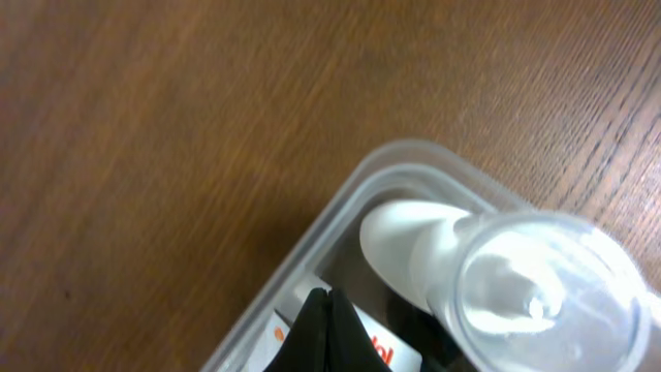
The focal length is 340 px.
Question: Estimate how far the spot at pixel 149,260 lies from the spot at pixel 585,159 in the physical scene. No need to be exact.
Answer: Approximately 269 millimetres

Question: Depth estimate for the spot at pixel 126,226, please. No need to be exact.
Answer: Approximately 216 millimetres

Question: Has the spot at pixel 585,159 got more than 80 millimetres of space between it and the camera?
Answer: Yes

Question: Need depth of the spot at pixel 376,181 from the camera. No need to be exact.
Answer: Approximately 199 millimetres

